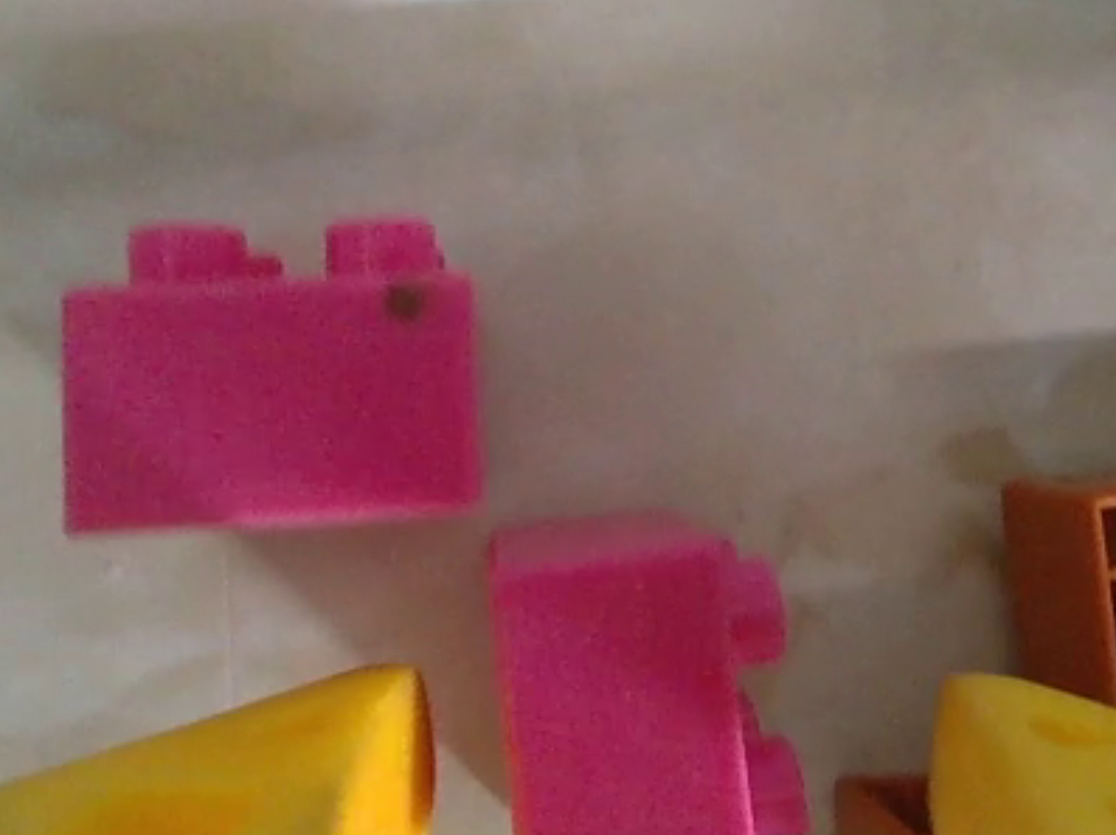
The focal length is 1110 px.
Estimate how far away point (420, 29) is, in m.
0.12
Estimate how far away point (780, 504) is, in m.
0.12
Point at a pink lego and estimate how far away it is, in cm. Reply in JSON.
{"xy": [237, 392], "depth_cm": 8.6}
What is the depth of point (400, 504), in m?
0.09
